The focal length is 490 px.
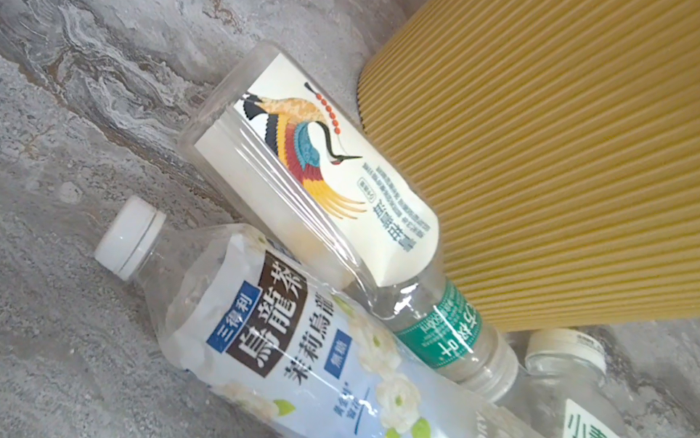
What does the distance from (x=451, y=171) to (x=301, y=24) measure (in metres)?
0.14

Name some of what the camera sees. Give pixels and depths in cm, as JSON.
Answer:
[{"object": "white-capped tea bottle", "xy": [288, 356], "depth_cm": 18.6}, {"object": "crane-label bottle", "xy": [319, 174], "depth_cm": 22.5}]

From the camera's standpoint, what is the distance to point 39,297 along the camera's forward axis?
0.18 meters

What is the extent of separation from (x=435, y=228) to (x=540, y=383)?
175 millimetres

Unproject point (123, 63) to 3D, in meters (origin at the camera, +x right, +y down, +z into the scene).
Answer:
(-0.122, -0.079, 0.241)

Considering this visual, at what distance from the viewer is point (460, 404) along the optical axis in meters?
0.23

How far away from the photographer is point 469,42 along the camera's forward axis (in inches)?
10.98

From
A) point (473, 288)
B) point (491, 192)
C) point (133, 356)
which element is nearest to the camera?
point (133, 356)

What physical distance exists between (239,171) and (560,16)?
153 mm

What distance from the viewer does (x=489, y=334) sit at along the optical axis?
0.28 meters

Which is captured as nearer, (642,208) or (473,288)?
(642,208)

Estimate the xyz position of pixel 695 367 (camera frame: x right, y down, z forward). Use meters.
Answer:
(0.279, 0.116, 0.515)

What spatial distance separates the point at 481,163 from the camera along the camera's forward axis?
28.4cm

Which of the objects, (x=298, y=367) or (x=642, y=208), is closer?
(x=298, y=367)

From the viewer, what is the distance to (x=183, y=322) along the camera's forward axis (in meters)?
0.18

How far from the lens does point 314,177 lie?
0.22 meters

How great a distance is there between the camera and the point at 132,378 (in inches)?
7.86

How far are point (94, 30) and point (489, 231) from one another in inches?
9.24
